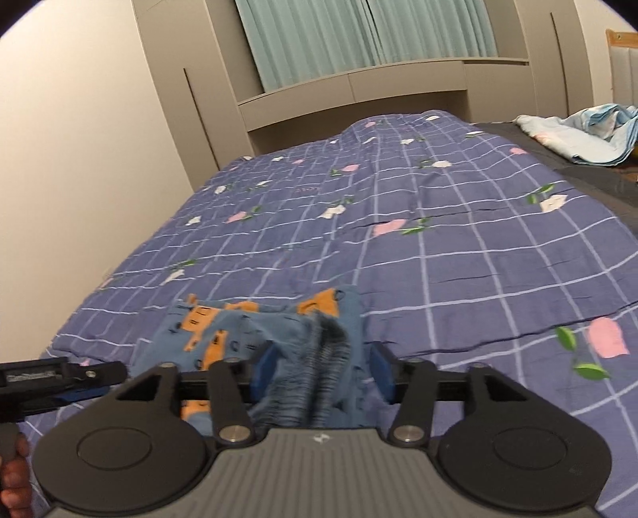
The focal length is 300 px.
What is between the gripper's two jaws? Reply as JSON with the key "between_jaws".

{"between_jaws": "bunched blue cloth item with orange animal print"}

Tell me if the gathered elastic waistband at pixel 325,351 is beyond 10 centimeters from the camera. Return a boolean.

true

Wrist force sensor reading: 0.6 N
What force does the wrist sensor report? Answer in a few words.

0.6 N

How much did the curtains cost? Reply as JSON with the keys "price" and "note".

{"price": null, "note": "can't tell the price from a photo"}

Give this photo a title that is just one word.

Bedroom

